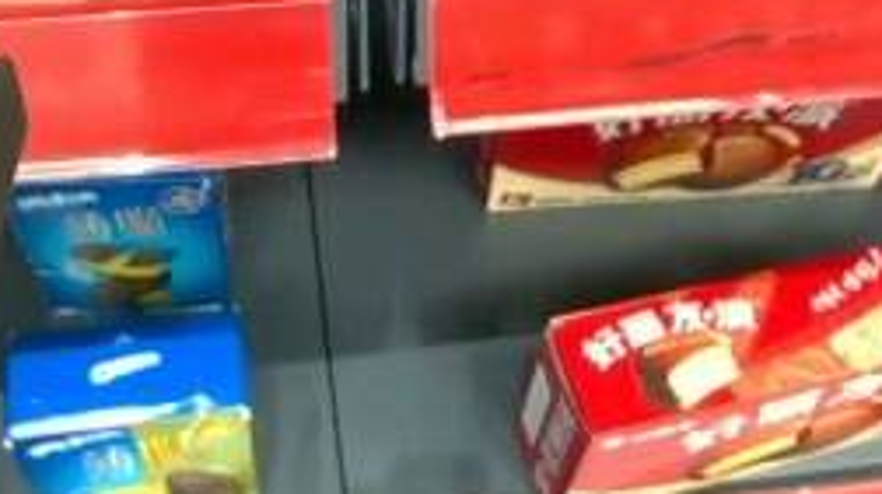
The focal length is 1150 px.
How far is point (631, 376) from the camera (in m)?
0.478
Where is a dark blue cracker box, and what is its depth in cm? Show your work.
Pixel: (127, 394)
Endpoints: (5, 439), (248, 410)
Span in pixels = sqrt((248 - 5)^2 + (439 - 410)^2) = 245 px
Actual span: about 9.4 cm
Depth = focal length * actual span / span in pixels = 1150 * 9.4 / 245 = 44.1 cm
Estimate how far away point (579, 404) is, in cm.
47.4
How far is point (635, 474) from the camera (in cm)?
51.1
